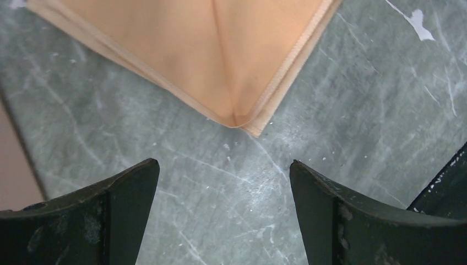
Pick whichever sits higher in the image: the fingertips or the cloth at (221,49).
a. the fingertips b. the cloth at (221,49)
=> b
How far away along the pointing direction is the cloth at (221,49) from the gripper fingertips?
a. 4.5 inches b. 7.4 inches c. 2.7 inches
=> a
